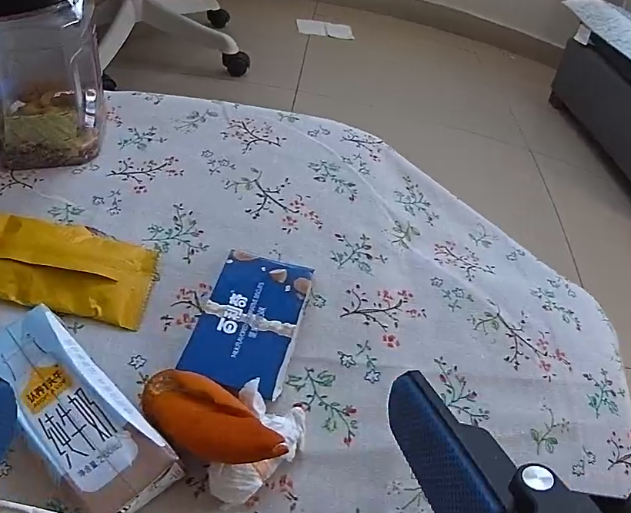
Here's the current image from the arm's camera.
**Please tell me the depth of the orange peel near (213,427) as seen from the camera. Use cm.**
approx. 20.1 centimeters

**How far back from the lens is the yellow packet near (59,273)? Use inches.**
approx. 10.6 inches

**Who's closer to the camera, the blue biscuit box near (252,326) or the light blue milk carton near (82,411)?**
the light blue milk carton

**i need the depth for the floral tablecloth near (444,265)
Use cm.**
approx. 37.0 centimeters

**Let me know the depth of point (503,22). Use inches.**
approx. 61.4 inches

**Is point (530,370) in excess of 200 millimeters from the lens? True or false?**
true

